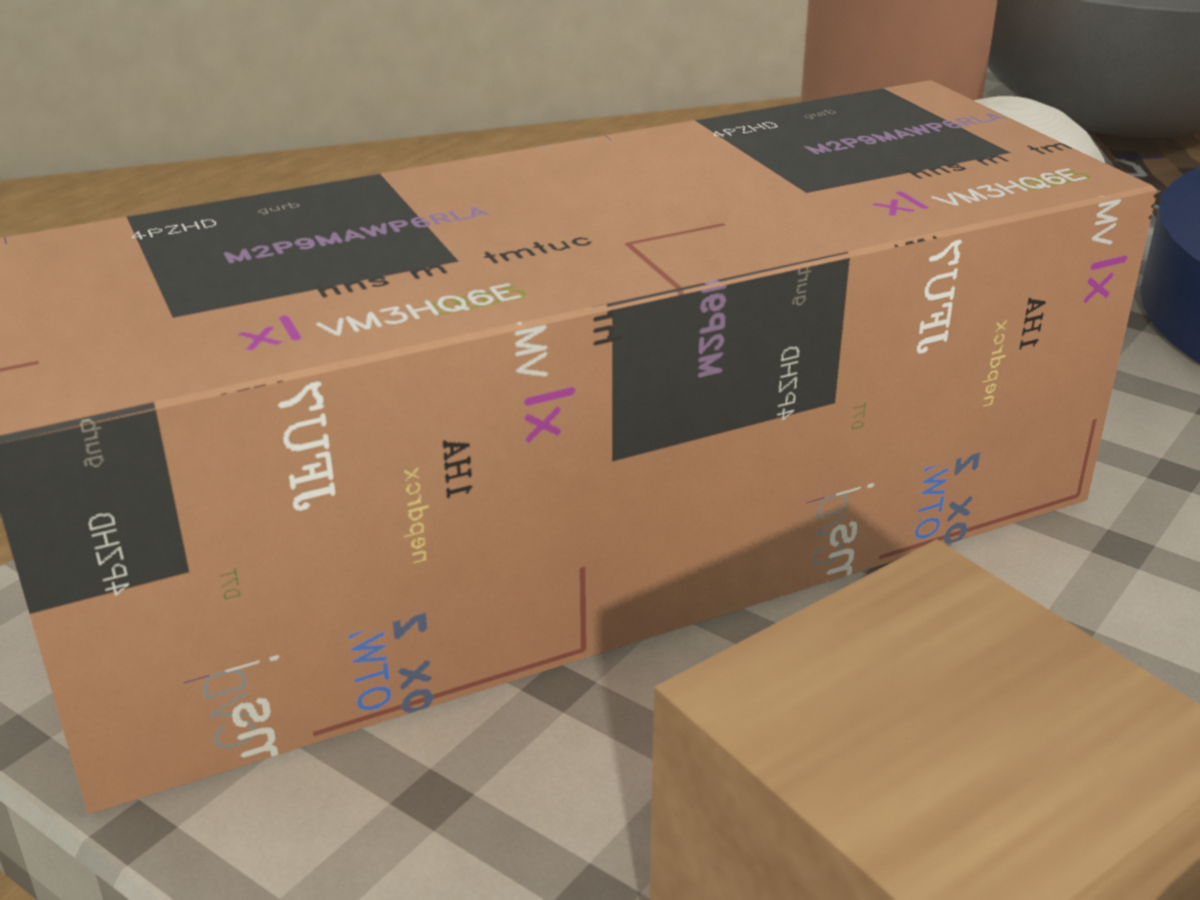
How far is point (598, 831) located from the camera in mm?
223

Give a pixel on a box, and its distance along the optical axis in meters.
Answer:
(534,408), 0.224 meters

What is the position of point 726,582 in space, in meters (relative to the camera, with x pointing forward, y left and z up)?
(0.263, -0.024, -0.025)

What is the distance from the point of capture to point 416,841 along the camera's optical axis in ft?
0.728

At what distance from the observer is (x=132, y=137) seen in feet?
9.045

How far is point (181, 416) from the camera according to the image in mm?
198

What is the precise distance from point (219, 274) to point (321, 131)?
274.8 centimetres

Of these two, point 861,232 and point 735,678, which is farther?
point 861,232

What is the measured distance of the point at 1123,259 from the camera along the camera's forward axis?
0.266 metres

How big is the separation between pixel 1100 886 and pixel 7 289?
0.599ft

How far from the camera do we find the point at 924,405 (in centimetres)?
26.3

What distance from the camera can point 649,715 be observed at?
0.245 metres

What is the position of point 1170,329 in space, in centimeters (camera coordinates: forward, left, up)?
(35.5, -14.5, 3.1)

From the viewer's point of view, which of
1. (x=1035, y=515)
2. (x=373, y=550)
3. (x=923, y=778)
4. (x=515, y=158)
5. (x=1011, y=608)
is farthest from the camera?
(x=1035, y=515)

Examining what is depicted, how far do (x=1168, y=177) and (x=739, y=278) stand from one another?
0.909 ft

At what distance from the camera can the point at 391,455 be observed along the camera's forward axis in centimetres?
21.6

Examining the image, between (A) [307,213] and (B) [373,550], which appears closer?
(B) [373,550]

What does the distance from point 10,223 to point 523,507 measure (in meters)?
2.586
